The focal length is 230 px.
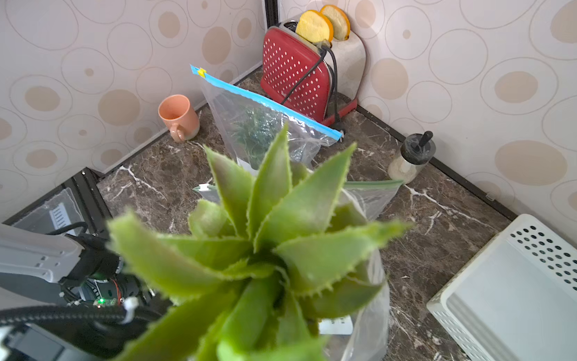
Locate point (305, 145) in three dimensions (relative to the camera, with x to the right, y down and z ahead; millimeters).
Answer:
(25, -49, 357)

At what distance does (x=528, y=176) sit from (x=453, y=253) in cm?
21.6

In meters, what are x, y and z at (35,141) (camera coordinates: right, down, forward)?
(-0.620, -0.090, 0.527)

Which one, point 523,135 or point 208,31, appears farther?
point 208,31

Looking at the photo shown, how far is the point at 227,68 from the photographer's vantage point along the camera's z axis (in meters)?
0.810

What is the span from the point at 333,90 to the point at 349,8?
197 mm

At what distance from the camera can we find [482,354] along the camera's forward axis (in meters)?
0.401

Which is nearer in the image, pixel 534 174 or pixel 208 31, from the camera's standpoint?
pixel 534 174

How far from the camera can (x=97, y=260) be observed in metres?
0.440

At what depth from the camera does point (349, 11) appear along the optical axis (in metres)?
0.604

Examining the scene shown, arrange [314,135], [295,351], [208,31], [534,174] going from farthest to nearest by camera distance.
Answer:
[208,31] → [534,174] → [314,135] → [295,351]

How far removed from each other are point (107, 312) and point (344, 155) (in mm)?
212

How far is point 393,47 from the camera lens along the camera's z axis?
1.909 ft

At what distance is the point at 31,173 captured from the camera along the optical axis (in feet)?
1.839

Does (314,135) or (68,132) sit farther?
(68,132)

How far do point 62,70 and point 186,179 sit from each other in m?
0.349

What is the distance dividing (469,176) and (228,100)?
0.622 m

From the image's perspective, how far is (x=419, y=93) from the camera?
0.603m

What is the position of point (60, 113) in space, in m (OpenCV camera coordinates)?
(-0.559, -0.152, 0.532)

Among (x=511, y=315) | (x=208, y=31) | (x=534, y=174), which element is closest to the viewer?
(x=511, y=315)

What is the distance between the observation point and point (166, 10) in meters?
0.572

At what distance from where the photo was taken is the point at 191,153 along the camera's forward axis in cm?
66.6

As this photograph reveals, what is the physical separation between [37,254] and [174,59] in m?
0.548
